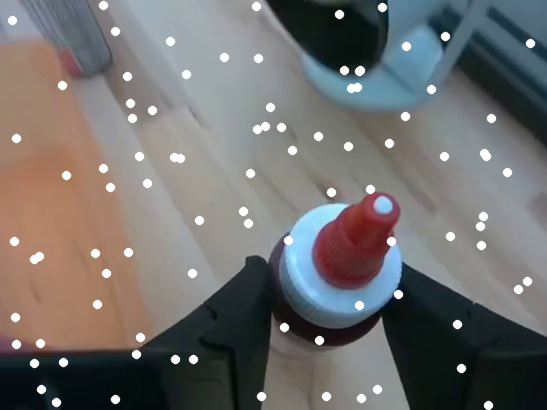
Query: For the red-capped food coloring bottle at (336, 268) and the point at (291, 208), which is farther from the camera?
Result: The point at (291, 208).
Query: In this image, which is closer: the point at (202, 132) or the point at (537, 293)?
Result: The point at (537, 293).
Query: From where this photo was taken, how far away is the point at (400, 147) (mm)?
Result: About 239 mm.
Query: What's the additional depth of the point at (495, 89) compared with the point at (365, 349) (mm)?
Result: About 70 mm.
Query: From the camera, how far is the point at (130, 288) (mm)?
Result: About 195 mm.
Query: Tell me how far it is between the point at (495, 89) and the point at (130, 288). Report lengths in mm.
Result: About 270 mm.
